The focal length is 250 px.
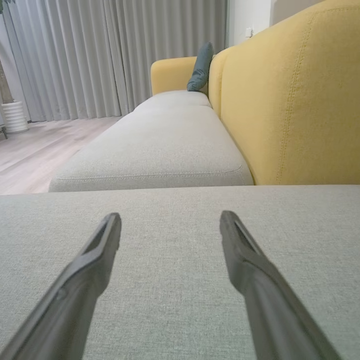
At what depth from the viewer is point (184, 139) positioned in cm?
79.2

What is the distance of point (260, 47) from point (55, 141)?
2376mm

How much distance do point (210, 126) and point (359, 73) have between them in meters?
0.560

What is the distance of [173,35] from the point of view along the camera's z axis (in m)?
3.405

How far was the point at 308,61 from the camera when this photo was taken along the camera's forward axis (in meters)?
0.479

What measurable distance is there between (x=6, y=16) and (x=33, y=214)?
14.174ft

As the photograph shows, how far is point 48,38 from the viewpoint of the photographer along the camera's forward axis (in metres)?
3.435

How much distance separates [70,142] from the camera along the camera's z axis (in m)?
2.443

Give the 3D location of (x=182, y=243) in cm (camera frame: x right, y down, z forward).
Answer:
(0.2, 7.4, 28.2)

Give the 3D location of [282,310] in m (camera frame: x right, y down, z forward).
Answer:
(0.027, 0.034, 0.063)

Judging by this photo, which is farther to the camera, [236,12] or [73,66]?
[73,66]

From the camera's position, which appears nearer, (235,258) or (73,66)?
(235,258)

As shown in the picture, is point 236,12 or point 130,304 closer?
point 130,304

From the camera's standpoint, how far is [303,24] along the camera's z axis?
488 mm

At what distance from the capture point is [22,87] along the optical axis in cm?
368.1

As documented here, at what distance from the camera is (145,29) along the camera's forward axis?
3.389 m

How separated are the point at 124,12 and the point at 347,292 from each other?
3948mm
